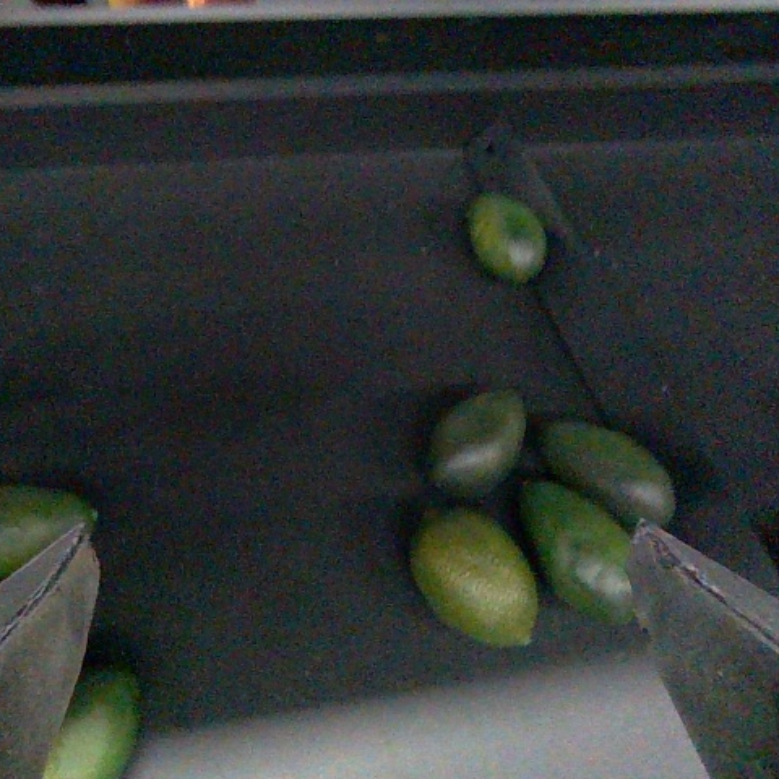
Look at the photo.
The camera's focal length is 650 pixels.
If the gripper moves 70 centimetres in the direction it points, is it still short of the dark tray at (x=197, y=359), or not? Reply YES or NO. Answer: NO
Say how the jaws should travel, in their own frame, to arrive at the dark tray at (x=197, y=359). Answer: 9.0 centimetres to the left; 17.0 centimetres down; 40.1 centimetres forward
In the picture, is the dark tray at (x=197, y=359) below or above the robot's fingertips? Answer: above
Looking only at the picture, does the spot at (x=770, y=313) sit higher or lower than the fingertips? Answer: higher
